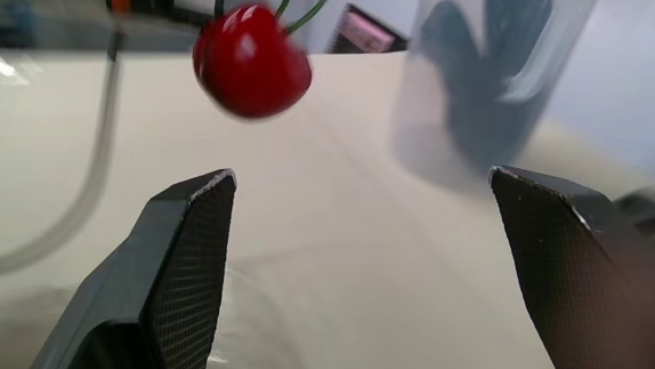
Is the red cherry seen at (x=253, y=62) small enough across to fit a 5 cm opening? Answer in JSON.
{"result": true}
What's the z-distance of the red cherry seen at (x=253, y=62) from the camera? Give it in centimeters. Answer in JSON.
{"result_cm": 12.8}
